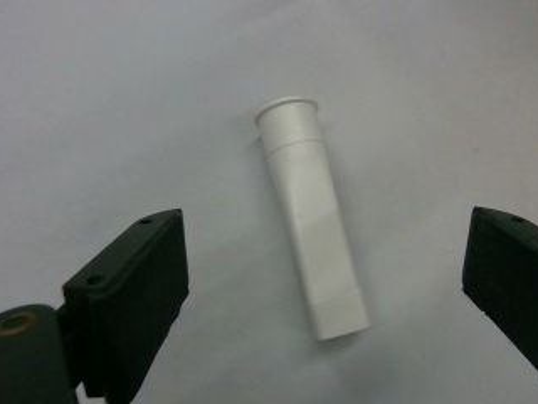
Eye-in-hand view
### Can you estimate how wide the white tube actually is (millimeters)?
19 mm

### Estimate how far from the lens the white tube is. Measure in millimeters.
140 mm

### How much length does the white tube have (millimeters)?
89 mm

